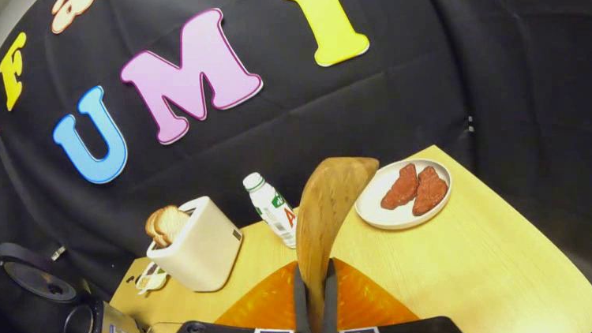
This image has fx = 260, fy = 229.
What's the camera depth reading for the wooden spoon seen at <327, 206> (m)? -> approx. 0.108 metres
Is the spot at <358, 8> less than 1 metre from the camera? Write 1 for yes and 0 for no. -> 1
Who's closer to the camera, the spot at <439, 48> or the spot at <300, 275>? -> the spot at <300, 275>
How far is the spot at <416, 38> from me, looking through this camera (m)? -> approx. 0.592 metres
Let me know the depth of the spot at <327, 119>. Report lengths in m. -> approx. 0.679 metres
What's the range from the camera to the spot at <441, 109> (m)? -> approx. 0.679 metres
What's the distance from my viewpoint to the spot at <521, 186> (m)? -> approx. 0.587 metres
